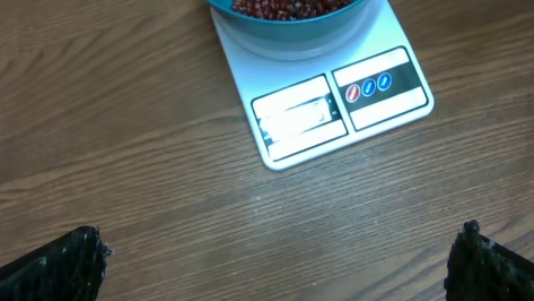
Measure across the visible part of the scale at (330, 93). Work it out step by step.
Physical span ≈ 15.0 cm
Edge pixels: (239, 92), (402, 31)
Span in pixels = sqrt((402 - 239)^2 + (92 - 31)^2) = 174 px
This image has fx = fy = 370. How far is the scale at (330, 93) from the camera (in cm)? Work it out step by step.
Depth = focal length * physical span / span in pixels = 370 * 15.0 / 174 = 31.9 cm
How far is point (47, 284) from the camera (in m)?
0.073
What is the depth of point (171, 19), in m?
0.359
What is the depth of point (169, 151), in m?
0.322
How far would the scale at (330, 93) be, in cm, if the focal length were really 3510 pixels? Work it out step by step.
Depth = focal length * physical span / span in pixels = 3510 * 15.0 / 174 = 302.6 cm
